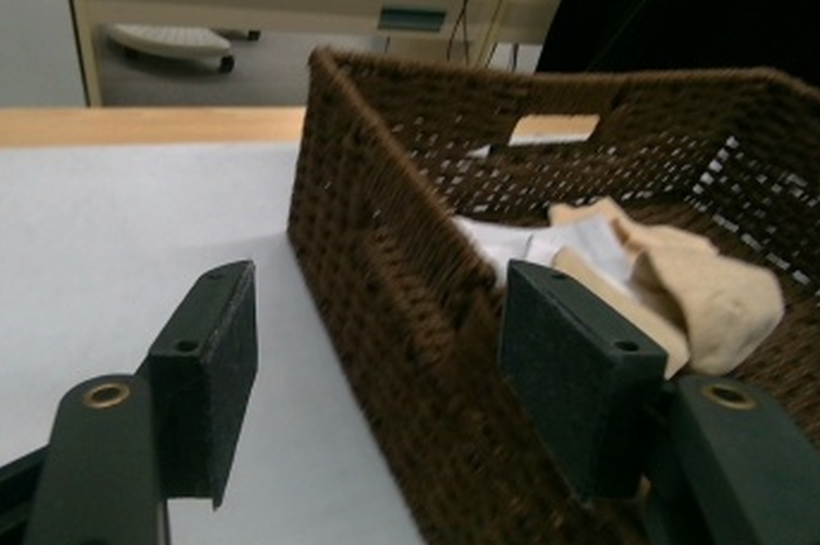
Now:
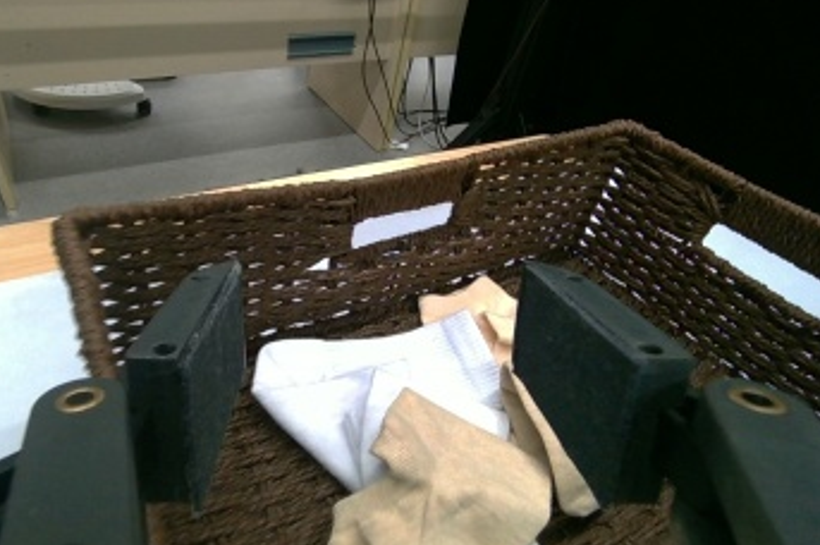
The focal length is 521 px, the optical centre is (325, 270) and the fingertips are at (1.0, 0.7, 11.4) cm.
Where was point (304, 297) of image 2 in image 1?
[464, 178]
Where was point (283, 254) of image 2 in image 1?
[457, 132]
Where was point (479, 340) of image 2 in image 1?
[610, 239]
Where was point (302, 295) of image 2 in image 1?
[462, 175]
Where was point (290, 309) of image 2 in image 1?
[449, 187]
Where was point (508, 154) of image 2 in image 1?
[658, 79]
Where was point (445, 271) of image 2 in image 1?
[577, 185]
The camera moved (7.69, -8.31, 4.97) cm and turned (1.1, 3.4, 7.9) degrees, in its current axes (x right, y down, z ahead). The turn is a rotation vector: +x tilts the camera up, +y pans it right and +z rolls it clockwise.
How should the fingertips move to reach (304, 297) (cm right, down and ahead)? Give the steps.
Match in image 1: (464, 178)
Lens distortion: small
Corrected for the turn = (464, 178) rotated by (-1.1, -3.4, -7.9) degrees = (418, 174)
Parallax in y = 174 - 297 = -123 px
Pixels from centre = 174 - 270 = -96 px
Depth = (focal length * move down - pixels from centre * move ahead) / parallax = (521 * (-8.31) - (-96) * 4.97) / (-123) = (-4329.51 - (-477.12)) / (-123) = -3852.39 / (-123) = 31.3 cm
Right of the camera = (x - centre x) * depth / focal length = (304 - 325) * 31.3 / 521 = -1.3 cm
Down from the camera = (y - centre y) * depth / focal length = (297 - 270) * 31.3 / 521 = 1.6 cm
From the fingertips = (right, down, depth) - fingertips = (-1.3, 1.6, 31.3) - (1.0, 0.7, 11.4) = (-2.3, 0.9, 19.9) cm
Is that point where the fingertips would close? no
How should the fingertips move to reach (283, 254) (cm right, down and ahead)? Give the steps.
Match in image 1: (457, 132)
Lens distortion: small
Corrected for the turn = (457, 132) rotated by (-1.1, -3.4, -7.9) degrees = (405, 130)
Parallax in y = 130 - 254 = -124 px
Pixels from centre = 130 - 270 = -140 px
Depth = (focal length * move down - pixels from centre * move ahead) / parallax = (521 * (-8.31) - (-140) * 4.97) / (-124) = (-4329.51 - (-695.8)) / (-124) = -3633.71 / (-124) = 29.3 cm
Right of the camera = (x - centre x) * depth / focal length = (283 - 325) * 29.3 / 521 = -2.4 cm
Down from the camera = (y - centre y) * depth / focal length = (254 - 270) * 29.3 / 521 = -0.9 cm
From the fingertips = (right, down, depth) - fingertips = (-2.4, -0.9, 29.3) - (1.0, 0.7, 11.4) = (-3.4, -1.6, 17.9) cm
Is that point where the fingertips would close? no
